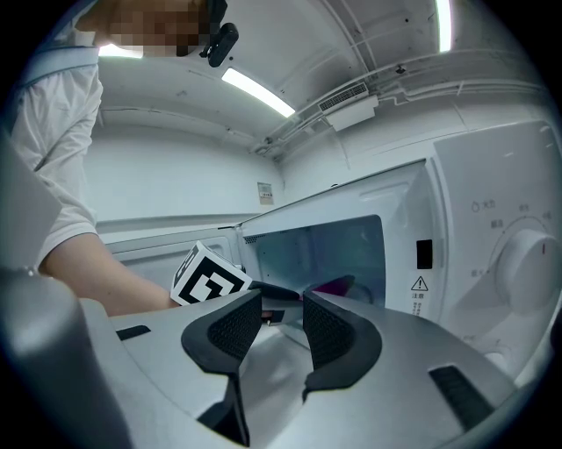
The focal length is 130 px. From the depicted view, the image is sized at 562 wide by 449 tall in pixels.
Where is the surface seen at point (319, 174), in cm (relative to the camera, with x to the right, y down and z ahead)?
(86.0, -118.7, 290.2)

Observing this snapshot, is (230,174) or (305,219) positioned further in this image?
(230,174)

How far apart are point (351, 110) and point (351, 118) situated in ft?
0.816

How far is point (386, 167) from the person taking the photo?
6.609 feet

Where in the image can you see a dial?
(526, 262)

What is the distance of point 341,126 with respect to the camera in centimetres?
216.9

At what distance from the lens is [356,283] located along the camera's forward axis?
0.312m

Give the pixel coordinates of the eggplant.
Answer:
(331, 286)

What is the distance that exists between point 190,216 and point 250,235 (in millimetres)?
2218

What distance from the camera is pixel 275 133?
258.7cm

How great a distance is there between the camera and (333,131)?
2.535m

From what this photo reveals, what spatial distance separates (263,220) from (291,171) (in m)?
3.470

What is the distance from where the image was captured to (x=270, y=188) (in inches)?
127.61

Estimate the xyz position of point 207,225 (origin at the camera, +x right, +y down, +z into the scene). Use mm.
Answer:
(-1307, 13, 2150)

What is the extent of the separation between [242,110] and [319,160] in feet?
6.376

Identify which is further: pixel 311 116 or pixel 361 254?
pixel 311 116

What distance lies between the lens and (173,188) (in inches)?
68.13

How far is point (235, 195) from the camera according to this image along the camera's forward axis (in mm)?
2542

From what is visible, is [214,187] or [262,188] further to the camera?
[262,188]
